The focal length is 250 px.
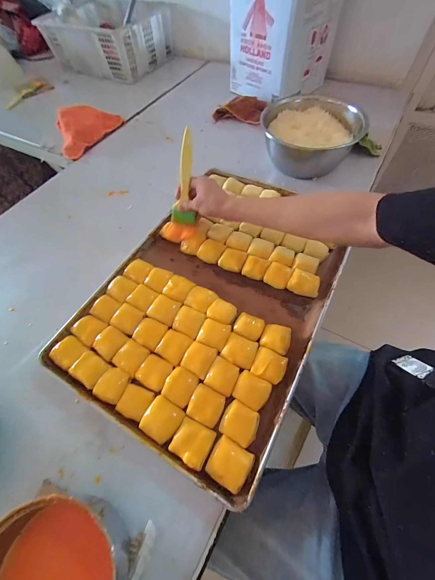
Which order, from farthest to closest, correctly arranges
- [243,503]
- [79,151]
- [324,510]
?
[79,151] → [324,510] → [243,503]

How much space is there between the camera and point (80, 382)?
40.0cm

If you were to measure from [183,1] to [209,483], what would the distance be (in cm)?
148.0

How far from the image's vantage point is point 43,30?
949 millimetres

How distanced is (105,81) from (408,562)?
1.49 m

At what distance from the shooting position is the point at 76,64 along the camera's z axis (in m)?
1.00

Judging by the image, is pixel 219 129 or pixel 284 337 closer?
pixel 284 337

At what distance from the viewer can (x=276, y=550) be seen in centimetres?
33.6

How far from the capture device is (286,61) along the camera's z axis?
0.74m

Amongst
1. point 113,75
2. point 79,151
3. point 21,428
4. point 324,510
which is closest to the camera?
point 324,510

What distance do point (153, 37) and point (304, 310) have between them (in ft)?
3.86

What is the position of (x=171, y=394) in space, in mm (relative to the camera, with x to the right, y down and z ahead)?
(-72, 163, 390)

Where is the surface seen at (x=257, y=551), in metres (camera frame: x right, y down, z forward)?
(0.055, 0.359, 0.342)

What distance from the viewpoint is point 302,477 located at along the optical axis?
15.73 inches

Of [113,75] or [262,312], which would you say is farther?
[113,75]

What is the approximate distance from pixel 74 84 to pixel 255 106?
0.78 metres

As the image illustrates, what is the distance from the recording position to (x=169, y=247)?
1.837 feet

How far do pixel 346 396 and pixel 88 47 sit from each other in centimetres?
134.1

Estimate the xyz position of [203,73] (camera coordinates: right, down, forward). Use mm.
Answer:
(-58, -882, 1017)

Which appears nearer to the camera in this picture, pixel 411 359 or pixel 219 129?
pixel 411 359

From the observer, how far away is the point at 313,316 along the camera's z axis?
0.46m

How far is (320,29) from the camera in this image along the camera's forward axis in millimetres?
703

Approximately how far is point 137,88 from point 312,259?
3.447 ft
